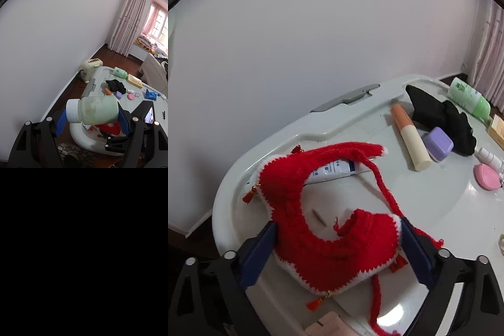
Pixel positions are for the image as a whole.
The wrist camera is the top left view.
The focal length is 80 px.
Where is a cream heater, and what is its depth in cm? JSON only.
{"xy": [91, 70], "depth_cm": 74.9}
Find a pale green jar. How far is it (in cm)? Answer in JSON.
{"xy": [97, 109], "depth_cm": 9.6}
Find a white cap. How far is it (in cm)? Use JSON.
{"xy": [72, 110], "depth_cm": 9.6}
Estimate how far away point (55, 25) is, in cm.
23.1
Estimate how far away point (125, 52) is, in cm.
179.7
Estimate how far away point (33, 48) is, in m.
0.196
